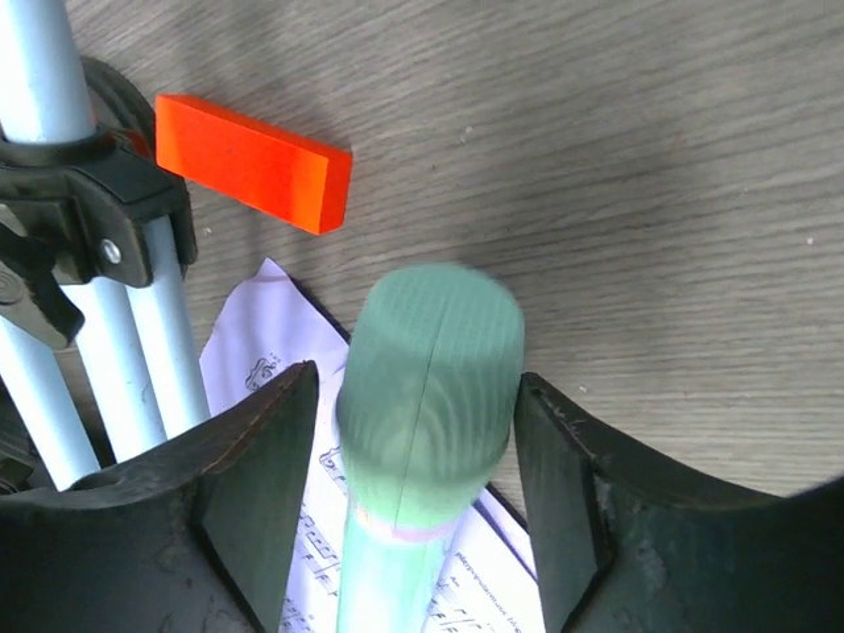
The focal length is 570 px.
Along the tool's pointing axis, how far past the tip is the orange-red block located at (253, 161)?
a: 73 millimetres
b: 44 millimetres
a
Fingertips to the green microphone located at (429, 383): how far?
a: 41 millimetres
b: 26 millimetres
b
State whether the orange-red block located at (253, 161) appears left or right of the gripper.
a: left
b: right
a
